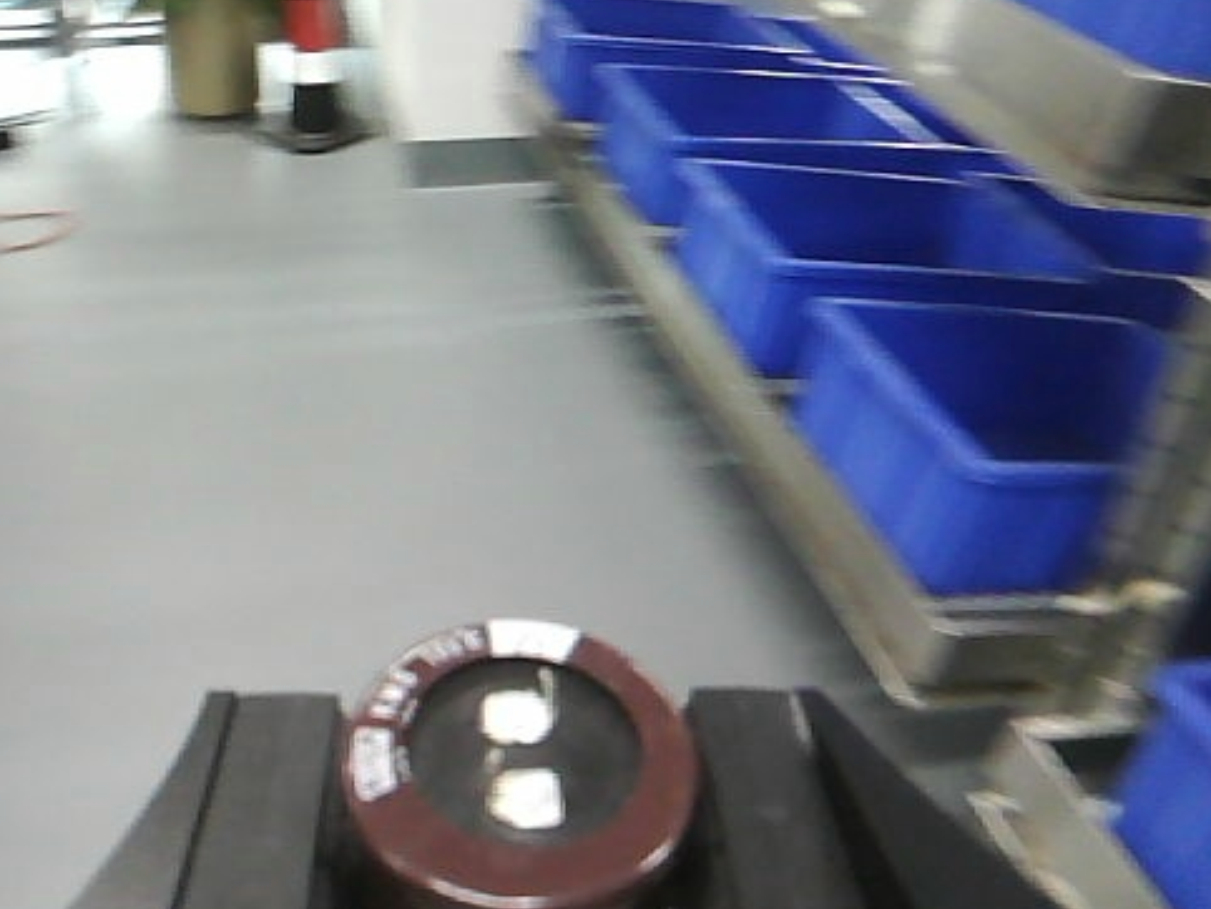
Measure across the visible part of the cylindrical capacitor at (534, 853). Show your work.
True span ≈ 2.6 cm
Opposite edges: (365, 853), (674, 853)
Apparent span = 674 − 365 = 309 px
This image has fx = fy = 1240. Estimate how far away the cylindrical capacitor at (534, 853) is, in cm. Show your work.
Depth = focal length × true span / apparent span = 1240 × 2.6 / 309 = 10.4 cm
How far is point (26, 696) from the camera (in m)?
1.557
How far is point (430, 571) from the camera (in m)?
1.809
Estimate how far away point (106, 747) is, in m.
1.496
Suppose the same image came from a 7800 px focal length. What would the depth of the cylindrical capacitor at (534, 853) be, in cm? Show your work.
Depth = focal length × true span / apparent span = 7800 × 2.6 / 309 = 65.6 cm
